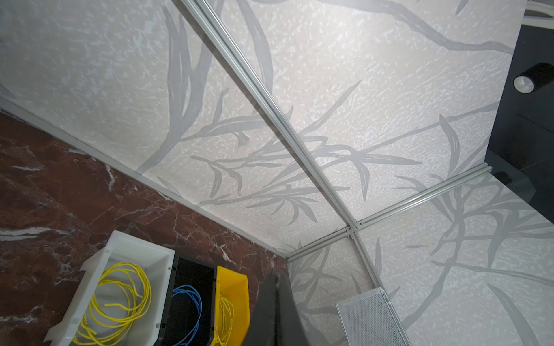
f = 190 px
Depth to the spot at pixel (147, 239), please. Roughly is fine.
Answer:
456 millimeters
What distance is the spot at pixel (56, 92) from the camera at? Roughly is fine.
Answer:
381 millimeters
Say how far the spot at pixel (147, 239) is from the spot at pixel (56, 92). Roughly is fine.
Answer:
329 millimeters
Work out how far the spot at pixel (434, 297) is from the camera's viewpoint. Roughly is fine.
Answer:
694 millimeters
